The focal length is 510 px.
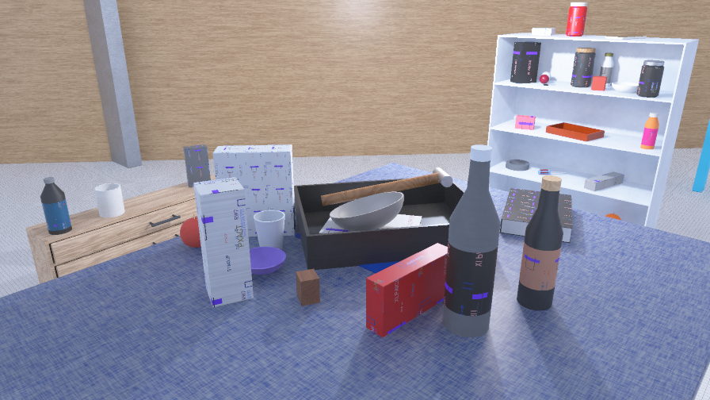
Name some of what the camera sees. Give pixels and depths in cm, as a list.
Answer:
- cup (269, 229): 105.4 cm
- box (406, 290): 82.5 cm
- bowl (368, 206): 120.3 cm
- bottle (472, 252): 76.2 cm

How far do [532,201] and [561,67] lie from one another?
4.122 ft

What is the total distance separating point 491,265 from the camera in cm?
77.9

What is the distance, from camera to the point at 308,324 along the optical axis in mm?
850

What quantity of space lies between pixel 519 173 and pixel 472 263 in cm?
167.2

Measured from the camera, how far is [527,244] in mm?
864

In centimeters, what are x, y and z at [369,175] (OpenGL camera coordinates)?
(4.5, 7.4, -157.5)

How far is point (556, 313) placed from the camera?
34.52 inches

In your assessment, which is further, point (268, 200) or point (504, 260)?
point (268, 200)

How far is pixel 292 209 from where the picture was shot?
114.7 cm

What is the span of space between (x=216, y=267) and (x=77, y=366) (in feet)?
0.810

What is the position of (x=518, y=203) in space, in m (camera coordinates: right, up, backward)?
(0.402, -0.009, -1.259)

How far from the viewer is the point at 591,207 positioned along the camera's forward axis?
2353 mm

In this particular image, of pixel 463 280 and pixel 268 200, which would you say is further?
pixel 268 200

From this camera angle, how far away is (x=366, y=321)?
0.834 m

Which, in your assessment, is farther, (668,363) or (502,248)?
(502,248)

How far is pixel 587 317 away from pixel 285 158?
0.659 m

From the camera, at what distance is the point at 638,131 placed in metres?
2.140
